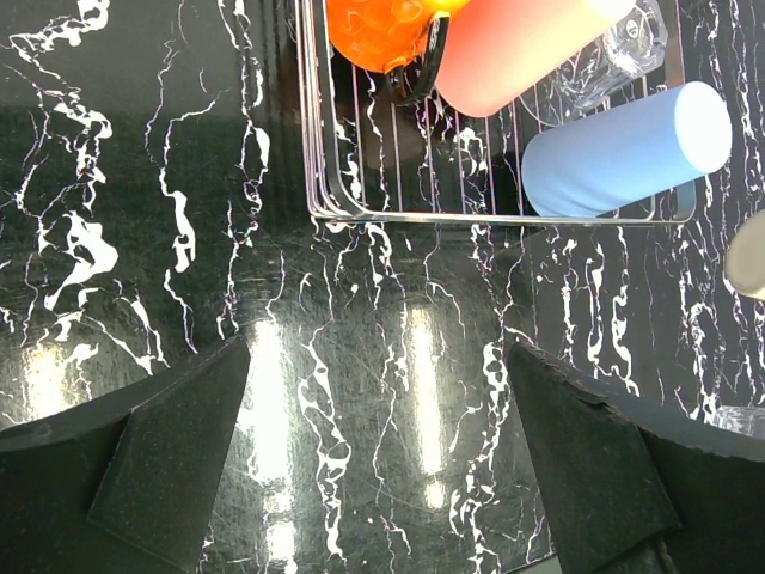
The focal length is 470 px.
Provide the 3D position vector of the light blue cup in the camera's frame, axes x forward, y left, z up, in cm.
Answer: (32.8, -16.4, 9.4)
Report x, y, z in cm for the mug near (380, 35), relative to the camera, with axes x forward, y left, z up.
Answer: (29.8, 0.2, 16.5)
